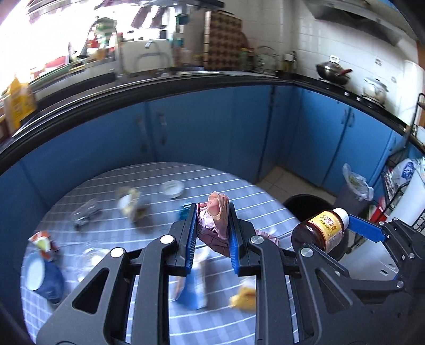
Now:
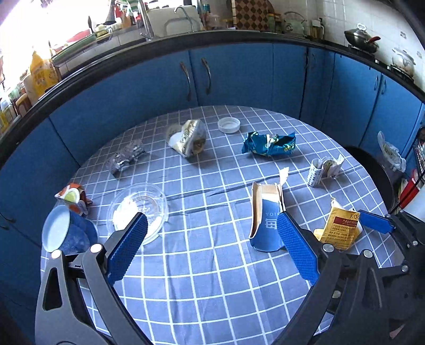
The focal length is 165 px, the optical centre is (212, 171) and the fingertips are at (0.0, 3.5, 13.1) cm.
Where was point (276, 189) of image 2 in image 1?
[199, 263]
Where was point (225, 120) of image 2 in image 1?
[170, 183]
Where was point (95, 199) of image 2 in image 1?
[61, 248]
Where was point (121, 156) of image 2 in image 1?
[78, 214]
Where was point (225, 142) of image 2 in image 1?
[167, 208]
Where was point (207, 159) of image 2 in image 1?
[148, 225]
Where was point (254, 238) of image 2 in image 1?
[179, 299]
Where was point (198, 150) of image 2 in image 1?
[141, 216]
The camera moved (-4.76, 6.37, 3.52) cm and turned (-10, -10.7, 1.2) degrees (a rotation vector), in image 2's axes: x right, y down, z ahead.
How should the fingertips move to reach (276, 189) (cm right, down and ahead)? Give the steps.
Match in image 1: (199, 263)
Lens distortion: too large to triangulate
Depth by eye ≈ 18.3 cm
Right of the camera ≈ 7.7 cm
Down from the camera ≈ 2.1 cm
Offset = (right, down, depth) − fingertips = (7.7, 2.1, 18.3) − (0.0, 3.5, 13.1) = (7.7, -1.4, 5.2) cm
Would closing now pinch that exact spot? no
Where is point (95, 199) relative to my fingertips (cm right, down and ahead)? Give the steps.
Match in image 1: (61, 248)
Lens distortion: too large to triangulate
Depth by eye ≈ 21.3 cm
Right of the camera ≈ -18.7 cm
Down from the camera ≈ 4.6 cm
Offset = (right, down, depth) − fingertips = (-18.7, 4.6, 21.3) − (0.0, 3.5, 13.1) = (-18.7, 1.1, 8.2) cm
Would closing now pinch that exact spot? no
